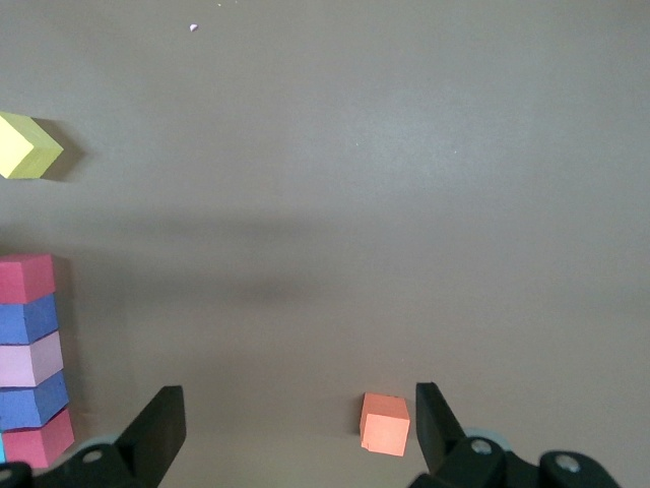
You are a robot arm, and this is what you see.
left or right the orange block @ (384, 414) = right
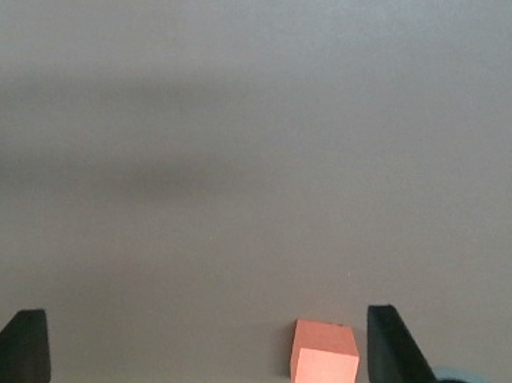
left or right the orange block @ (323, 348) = right
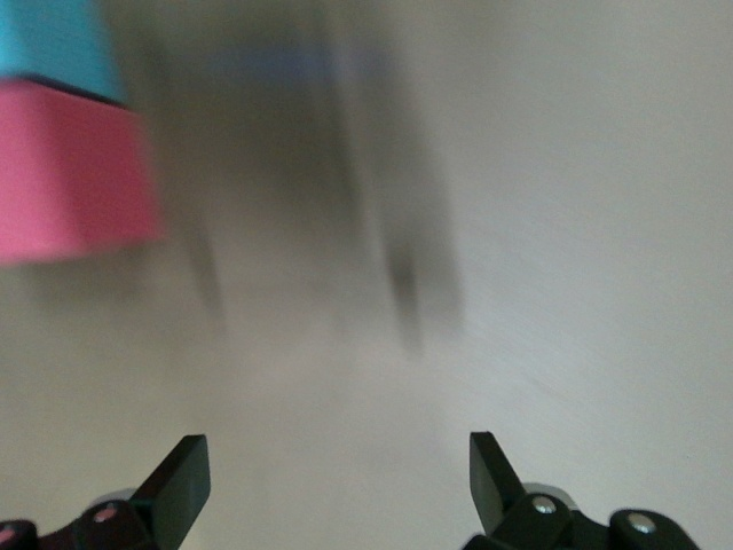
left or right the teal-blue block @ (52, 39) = left
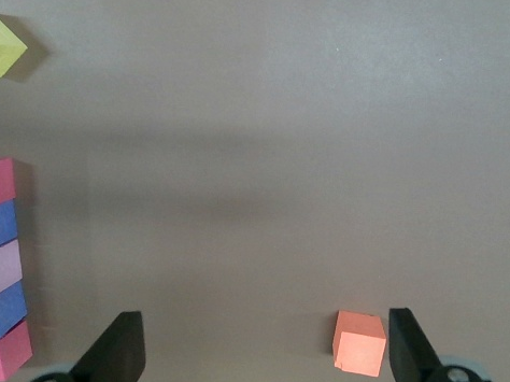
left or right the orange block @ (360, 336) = right
